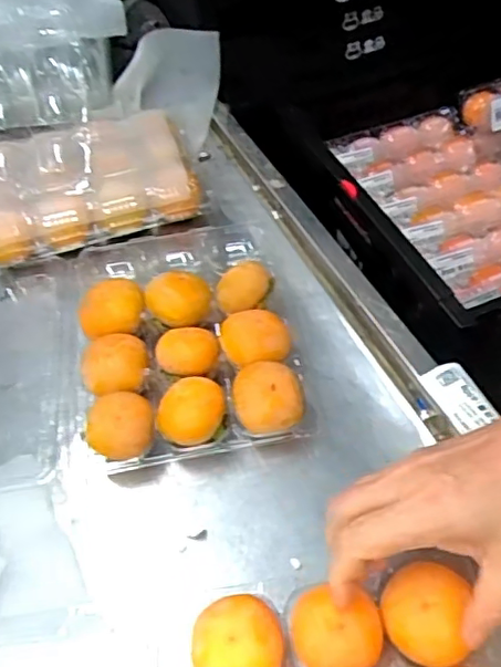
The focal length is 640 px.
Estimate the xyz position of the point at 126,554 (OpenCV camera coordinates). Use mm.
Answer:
(-79, 141, 416)

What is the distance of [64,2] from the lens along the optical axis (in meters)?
0.628

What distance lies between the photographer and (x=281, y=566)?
0.406 metres

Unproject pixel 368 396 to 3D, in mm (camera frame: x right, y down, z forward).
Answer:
(88, 47, 477)

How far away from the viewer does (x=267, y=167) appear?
0.619 metres

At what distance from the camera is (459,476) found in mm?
316

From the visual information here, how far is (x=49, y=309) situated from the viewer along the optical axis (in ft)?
1.801

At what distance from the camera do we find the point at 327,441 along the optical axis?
460 mm

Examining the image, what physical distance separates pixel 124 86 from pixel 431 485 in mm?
549

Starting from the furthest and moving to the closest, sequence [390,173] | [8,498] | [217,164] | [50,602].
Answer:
[390,173], [217,164], [8,498], [50,602]

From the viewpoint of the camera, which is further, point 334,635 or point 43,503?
point 43,503

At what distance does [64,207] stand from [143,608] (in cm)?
35.2

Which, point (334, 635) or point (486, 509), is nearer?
point (486, 509)

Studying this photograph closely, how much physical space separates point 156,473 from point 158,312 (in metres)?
0.123

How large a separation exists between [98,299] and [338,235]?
327mm

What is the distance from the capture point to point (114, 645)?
380mm

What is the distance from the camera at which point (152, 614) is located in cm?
39.1

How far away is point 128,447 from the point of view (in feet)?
1.426

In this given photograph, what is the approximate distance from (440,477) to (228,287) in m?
0.245

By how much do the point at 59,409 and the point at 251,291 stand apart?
0.568 ft

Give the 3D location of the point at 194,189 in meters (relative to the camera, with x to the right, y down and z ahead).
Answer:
(-0.052, -0.134, 0.587)

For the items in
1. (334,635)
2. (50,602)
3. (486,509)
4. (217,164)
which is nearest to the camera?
(486,509)

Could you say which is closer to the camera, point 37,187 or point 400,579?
point 400,579
